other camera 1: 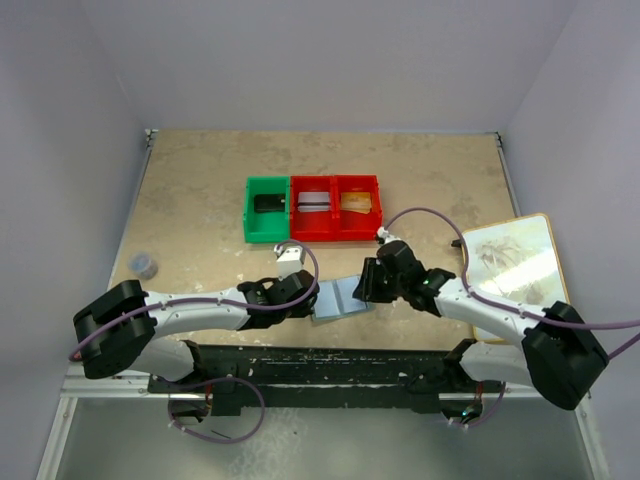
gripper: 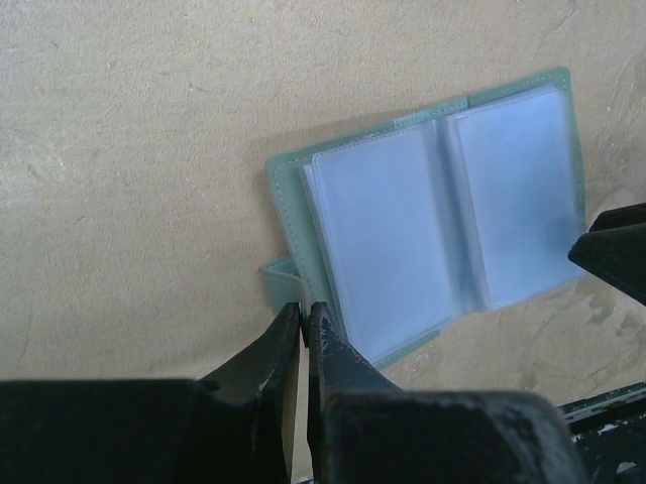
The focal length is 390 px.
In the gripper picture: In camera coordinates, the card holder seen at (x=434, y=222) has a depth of 17.6 centimetres.
